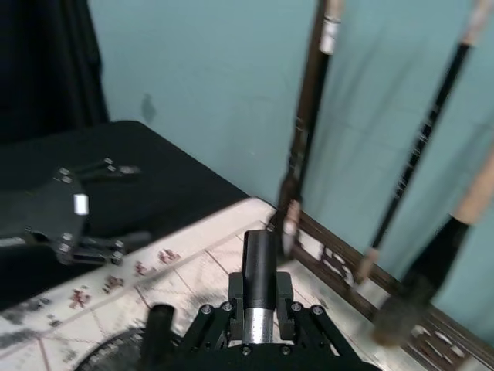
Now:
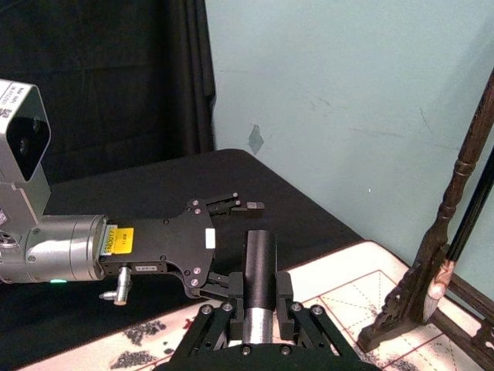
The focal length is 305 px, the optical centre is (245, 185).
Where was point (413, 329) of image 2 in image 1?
[282, 264]
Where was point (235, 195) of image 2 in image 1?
[108, 161]
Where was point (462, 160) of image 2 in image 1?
[299, 117]
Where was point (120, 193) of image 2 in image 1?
out of view
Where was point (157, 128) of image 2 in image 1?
[35, 100]
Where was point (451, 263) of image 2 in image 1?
[296, 202]
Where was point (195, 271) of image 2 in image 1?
[65, 237]
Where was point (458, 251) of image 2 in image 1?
[300, 192]
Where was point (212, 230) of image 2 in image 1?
[82, 196]
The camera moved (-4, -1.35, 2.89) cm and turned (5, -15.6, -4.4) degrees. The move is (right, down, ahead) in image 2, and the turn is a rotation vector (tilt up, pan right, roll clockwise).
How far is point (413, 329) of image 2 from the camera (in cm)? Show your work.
Same point in image 1: (282, 264)
Lens distortion: small
Corrected for the turn = (282, 264) rotated by (-5, 15.6, 4.4) degrees = (366, 307)
Parallax in x = 366 - 413 = -47 px
Pixels from centre = 366 - 245 = 121 px
Depth = (focal length · move right - pixels from centre · move ahead) / parallax = (305 · (-4) - 121 · 2.89) / (-47) = (-1220 - 349.69) / (-47) = -1569.69 / (-47) = 33.4 cm
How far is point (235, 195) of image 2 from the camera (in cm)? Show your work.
Same point in image 1: (108, 161)
Lens distortion: small
Corrected for the turn = (108, 161) rotated by (-5, 15.6, 4.4) degrees = (200, 182)
Parallax in x = 200 - 235 = -35 px
Pixels from centre = 200 - 245 = -45 px
Depth = (focal length · move right - pixels from centre · move ahead) / parallax = (305 · (-4) - (-45) · 2.89) / (-35) = (-1220 - (-130.05)) / (-35) = -1089.95 / (-35) = 31.1 cm
